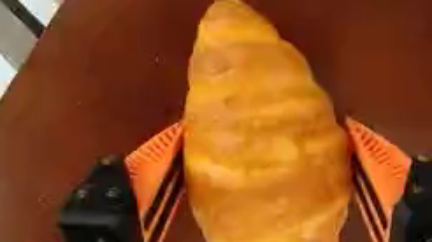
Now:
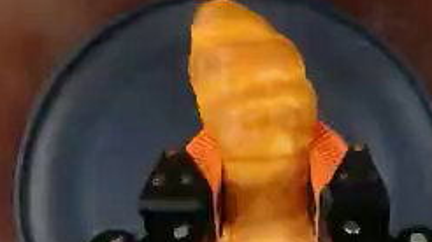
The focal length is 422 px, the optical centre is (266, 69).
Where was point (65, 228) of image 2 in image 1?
out of view
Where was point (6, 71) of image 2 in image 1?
out of view
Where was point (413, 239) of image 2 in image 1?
on the gripper
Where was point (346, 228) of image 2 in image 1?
on the gripper
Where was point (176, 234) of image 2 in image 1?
on the gripper
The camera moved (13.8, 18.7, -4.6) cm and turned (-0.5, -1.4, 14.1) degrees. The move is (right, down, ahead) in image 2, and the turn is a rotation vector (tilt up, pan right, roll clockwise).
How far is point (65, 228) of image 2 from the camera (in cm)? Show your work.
Match in image 1: out of view, so can't triangulate
Depth ≈ 25.2 cm
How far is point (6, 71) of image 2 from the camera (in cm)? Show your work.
Match in image 1: out of view, so can't triangulate
Depth ≈ 25.2 cm
